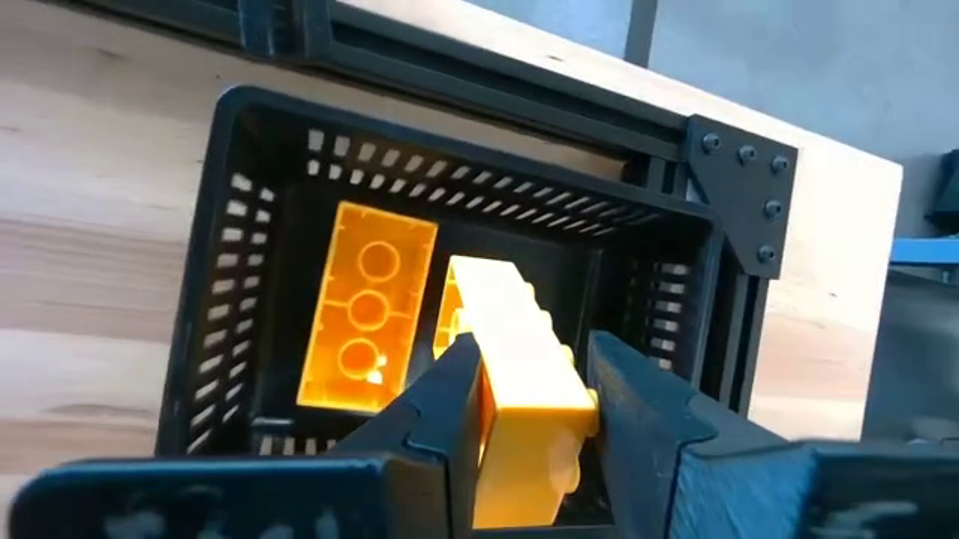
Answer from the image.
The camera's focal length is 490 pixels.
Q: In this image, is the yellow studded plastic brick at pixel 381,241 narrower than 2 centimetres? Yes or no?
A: No
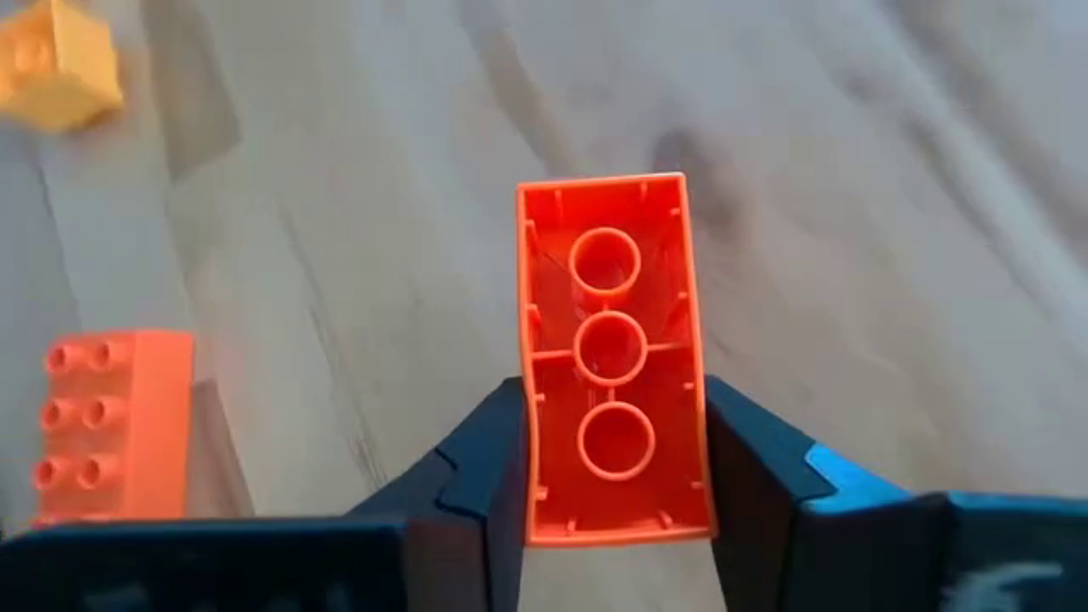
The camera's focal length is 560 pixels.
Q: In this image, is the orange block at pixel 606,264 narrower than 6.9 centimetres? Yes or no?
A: Yes
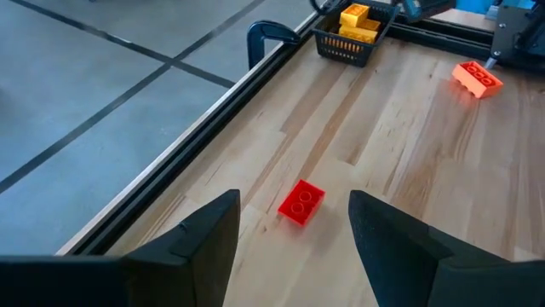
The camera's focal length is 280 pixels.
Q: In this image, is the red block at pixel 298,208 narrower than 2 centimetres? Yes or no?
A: No
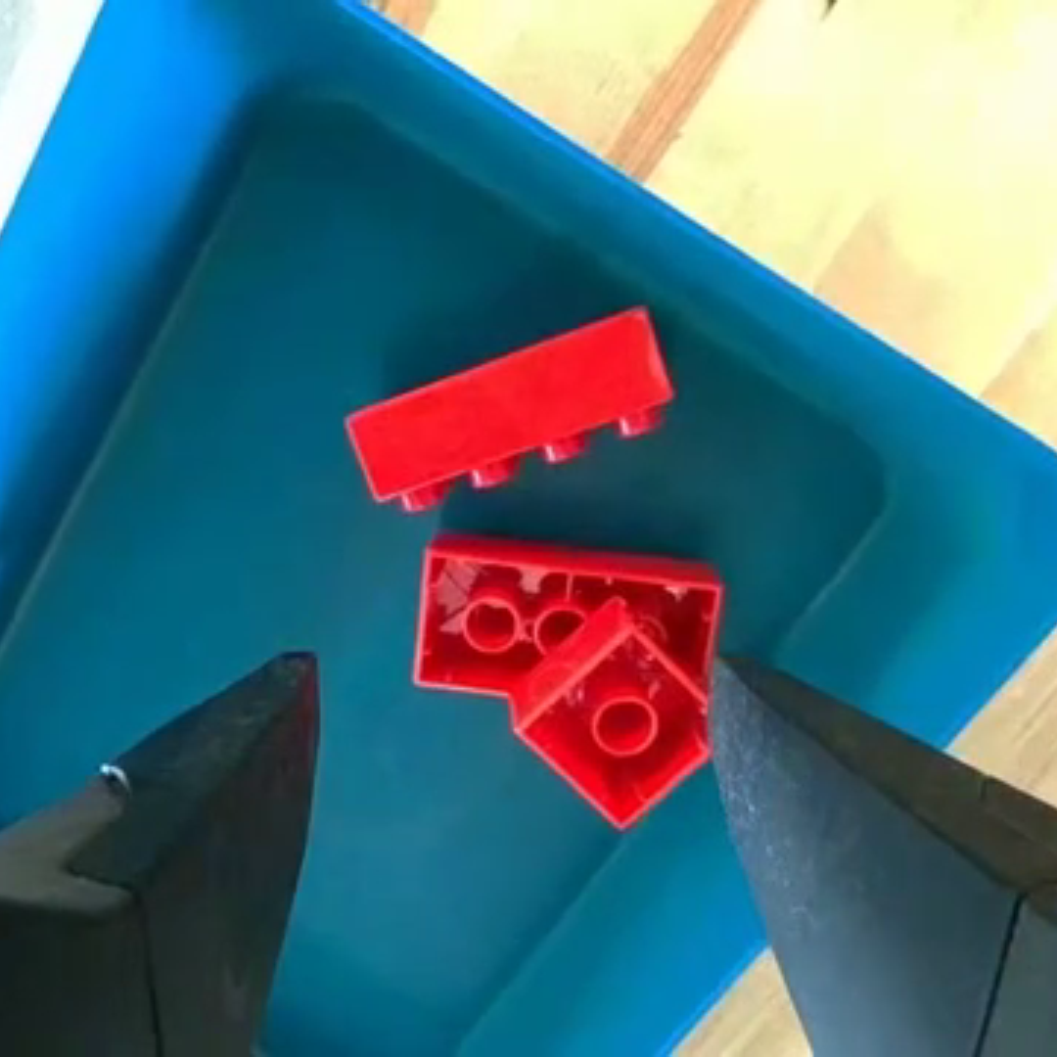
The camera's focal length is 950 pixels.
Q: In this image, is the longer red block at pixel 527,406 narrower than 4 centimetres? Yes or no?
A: Yes
